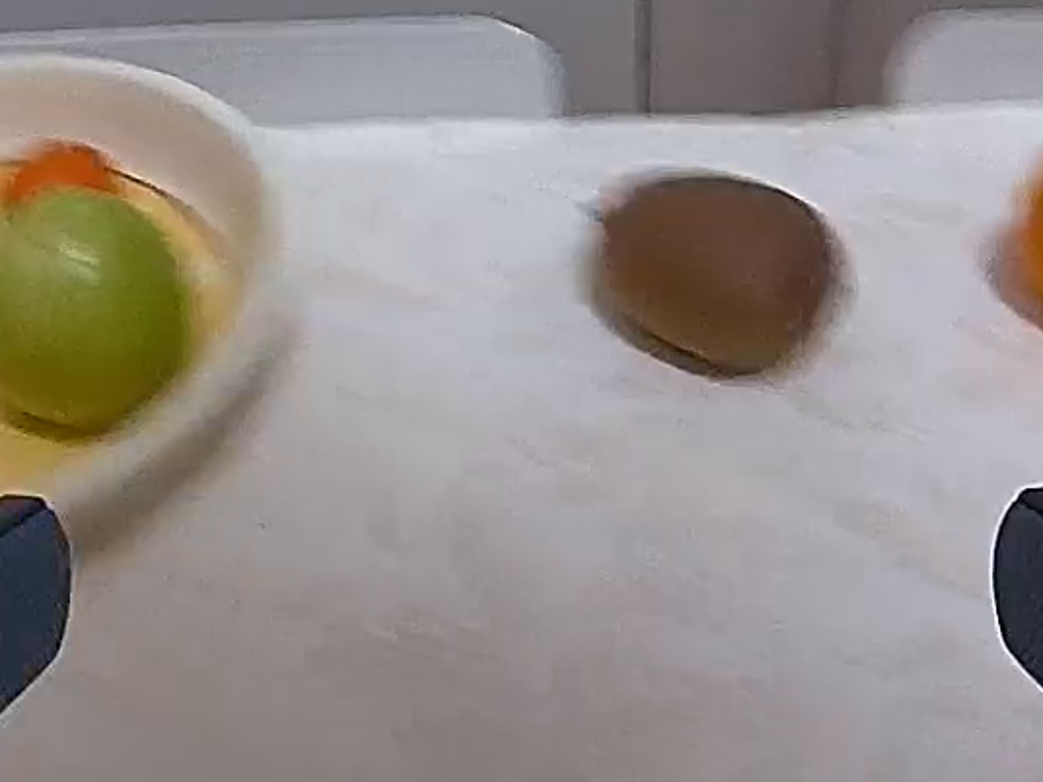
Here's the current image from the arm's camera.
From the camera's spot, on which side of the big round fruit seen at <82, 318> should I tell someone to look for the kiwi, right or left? right
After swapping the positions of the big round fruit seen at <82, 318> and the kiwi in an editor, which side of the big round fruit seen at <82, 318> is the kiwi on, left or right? left
